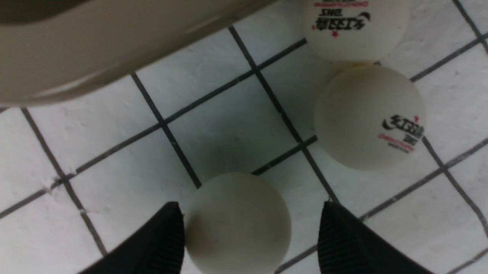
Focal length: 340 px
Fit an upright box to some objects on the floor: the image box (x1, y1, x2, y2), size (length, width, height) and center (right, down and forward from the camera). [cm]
- white ping pong ball: [314, 65, 426, 170], [3.5, 3.3, 3.8], [4.4, -0.6, 13.1] cm

